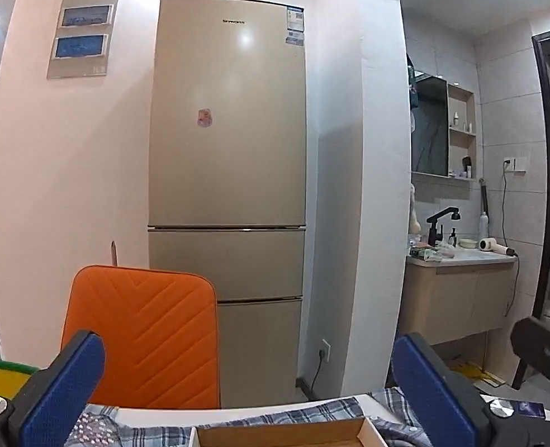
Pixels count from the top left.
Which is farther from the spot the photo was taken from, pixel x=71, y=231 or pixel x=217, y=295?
pixel x=71, y=231
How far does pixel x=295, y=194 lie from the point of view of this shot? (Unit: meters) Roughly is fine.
1.1 m
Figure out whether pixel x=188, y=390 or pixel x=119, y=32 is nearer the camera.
pixel x=188, y=390
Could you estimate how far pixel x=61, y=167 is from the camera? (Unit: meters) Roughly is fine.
1.4 m
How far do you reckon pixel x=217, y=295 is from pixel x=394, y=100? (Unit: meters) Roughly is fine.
1.0 m
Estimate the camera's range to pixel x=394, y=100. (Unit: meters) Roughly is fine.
1.3 m
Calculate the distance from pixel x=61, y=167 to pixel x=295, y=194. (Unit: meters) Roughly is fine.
1.1 m
